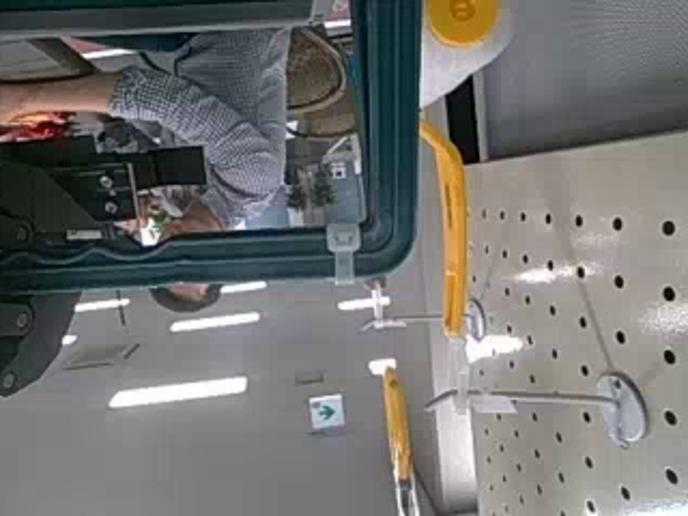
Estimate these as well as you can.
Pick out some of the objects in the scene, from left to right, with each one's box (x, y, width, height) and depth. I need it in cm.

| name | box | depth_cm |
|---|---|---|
| ceiling light | [110, 376, 137, 32] | 330.3 |
| ceiling light | [170, 312, 90, 21] | 364.1 |
| yellow handled tool | [383, 368, 30, 114] | 40.1 |
| yellow handled tool | [419, 120, 48, 218] | 21.5 |
| metal pegboard hook | [426, 372, 223, 75] | 23.5 |

